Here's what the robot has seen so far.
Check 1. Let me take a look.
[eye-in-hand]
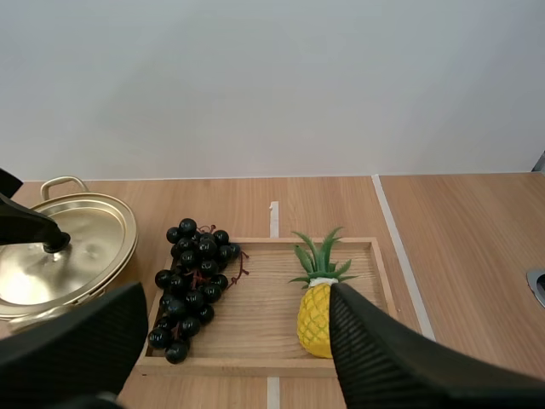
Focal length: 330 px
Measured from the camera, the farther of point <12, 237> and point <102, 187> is point <102, 187>.
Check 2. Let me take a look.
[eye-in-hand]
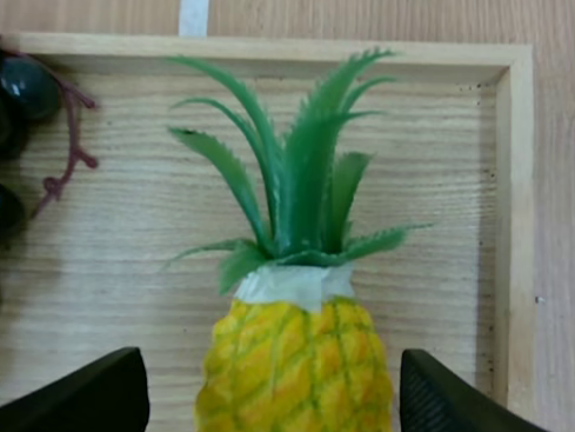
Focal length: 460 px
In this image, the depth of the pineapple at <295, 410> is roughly 11 centimeters.
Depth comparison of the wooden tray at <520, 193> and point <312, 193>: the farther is the wooden tray at <520, 193>.
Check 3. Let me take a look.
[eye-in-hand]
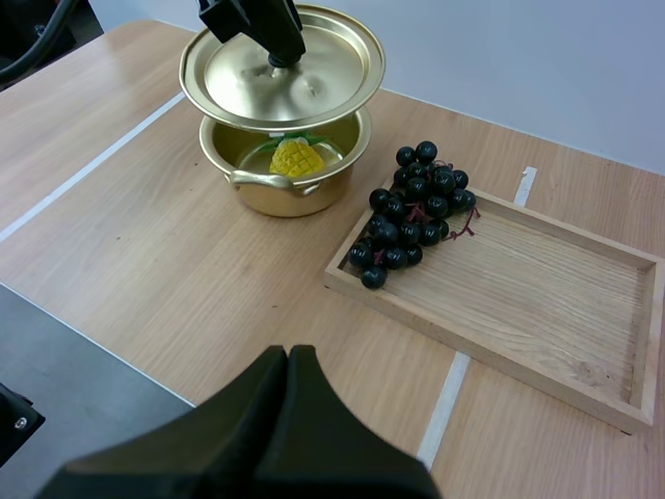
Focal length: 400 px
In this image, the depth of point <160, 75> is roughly 56 centimeters.
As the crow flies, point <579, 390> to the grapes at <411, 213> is 19 centimeters.
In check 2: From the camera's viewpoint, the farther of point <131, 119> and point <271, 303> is point <131, 119>.
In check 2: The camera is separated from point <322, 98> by 11 centimeters.
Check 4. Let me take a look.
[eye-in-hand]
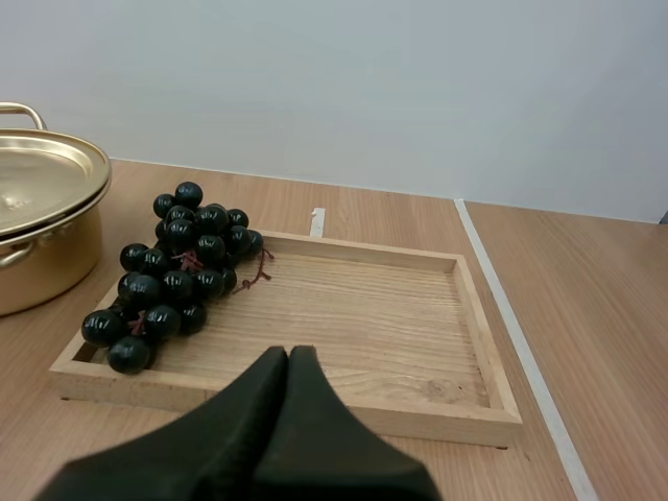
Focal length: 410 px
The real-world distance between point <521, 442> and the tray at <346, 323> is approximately 13 centimeters.
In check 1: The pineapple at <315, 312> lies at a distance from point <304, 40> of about 31 centimeters.
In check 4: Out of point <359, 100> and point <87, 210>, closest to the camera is point <87, 210>.
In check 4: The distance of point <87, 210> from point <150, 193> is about 16 centimeters.
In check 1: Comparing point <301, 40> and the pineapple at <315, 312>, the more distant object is point <301, 40>.
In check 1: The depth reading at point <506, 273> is 40 centimeters.
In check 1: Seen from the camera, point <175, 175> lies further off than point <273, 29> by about 16 centimeters.
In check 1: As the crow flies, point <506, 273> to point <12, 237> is 52 centimeters.
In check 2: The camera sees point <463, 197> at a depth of 16 centimeters.
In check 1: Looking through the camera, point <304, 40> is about 40 centimeters away.
